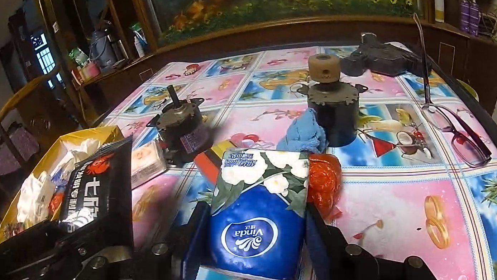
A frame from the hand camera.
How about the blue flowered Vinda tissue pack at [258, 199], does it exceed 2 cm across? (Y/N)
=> Y.
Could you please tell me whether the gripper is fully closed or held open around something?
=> Held open around something
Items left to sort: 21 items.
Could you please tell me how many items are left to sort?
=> 21 items
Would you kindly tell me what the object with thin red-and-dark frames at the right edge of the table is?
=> A pair of glasses
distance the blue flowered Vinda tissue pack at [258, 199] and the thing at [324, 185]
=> 7.5 cm.
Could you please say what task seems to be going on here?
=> The gripper seems to be picking up or moving a packet over a cluttered table.
